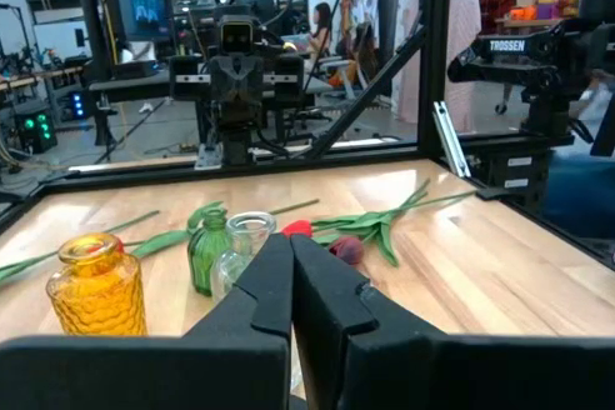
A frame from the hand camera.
<question>The leaf at column 169, row 239: how far in front of the fingers, along the direction the hand points? Report lengths in cm. A rough figure will do.</question>
<answer>Around 37 cm.</answer>
<question>State the lateral offset of the green vase with respect to the gripper tips. Report lengths in cm. A rough figure will do.</question>
<answer>Left 5 cm.</answer>
<question>Which side would I find the leaf at column 169, row 239 on relative to my fingers, left or right?</question>
<answer>Left.</answer>
